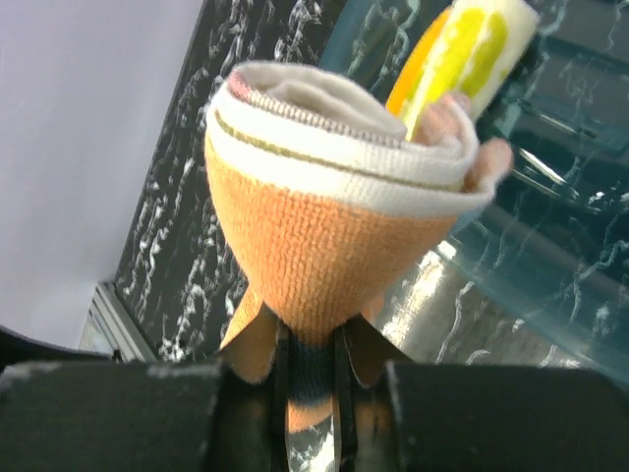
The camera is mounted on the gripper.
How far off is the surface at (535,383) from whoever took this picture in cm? About 3.2 cm from the camera.
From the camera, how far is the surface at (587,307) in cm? Looks like 28.1 cm.
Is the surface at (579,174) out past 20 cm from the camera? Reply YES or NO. YES
